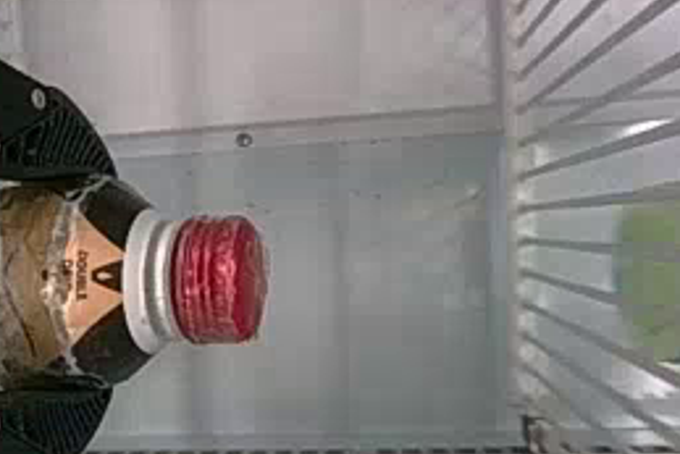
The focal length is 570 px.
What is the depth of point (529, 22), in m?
0.29
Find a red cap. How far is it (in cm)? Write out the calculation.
Pixel: (219, 276)
Opposite edges: (219, 219), (219, 342)
Size in pixels = 342 - 219 = 123 px
Physical size ≈ 3.4 cm
Distance from the camera = focal length · physical size / size in pixels = 570 · 3.4 / 123 = 15.8 cm
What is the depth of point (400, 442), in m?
0.32
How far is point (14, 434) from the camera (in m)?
0.13
